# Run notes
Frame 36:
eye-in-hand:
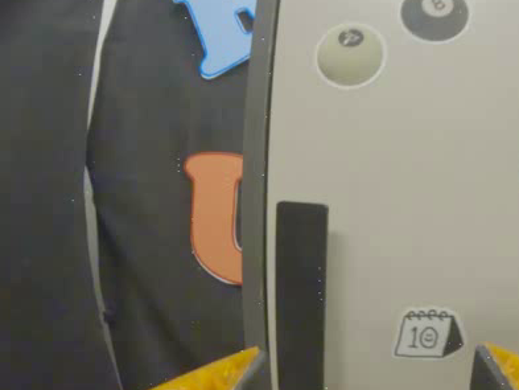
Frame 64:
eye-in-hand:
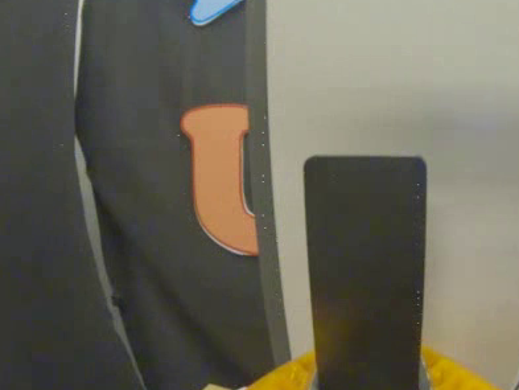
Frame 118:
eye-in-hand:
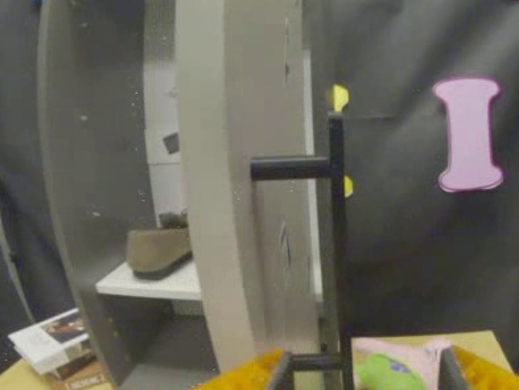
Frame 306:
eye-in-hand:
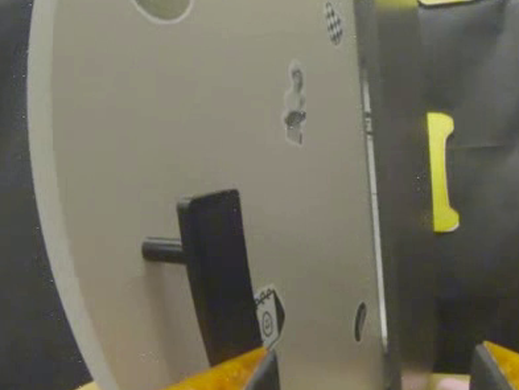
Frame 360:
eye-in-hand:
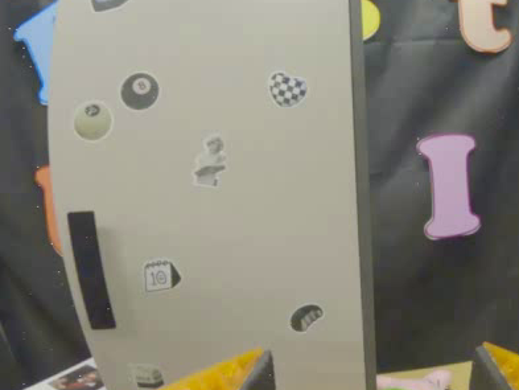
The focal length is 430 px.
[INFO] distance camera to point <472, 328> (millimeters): 1109
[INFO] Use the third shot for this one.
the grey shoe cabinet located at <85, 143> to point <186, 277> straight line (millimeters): 280
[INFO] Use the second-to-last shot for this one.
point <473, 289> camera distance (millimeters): 923
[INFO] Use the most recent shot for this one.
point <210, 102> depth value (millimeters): 481
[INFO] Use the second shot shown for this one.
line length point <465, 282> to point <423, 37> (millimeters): 90
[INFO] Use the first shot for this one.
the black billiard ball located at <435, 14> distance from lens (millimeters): 232
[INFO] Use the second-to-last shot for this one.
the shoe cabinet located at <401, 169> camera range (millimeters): 484
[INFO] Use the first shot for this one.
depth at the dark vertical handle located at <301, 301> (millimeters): 281
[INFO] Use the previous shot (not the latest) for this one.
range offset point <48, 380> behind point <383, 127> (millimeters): 786
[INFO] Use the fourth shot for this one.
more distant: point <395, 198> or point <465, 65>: point <465, 65>
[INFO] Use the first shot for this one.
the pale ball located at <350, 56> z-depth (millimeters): 259
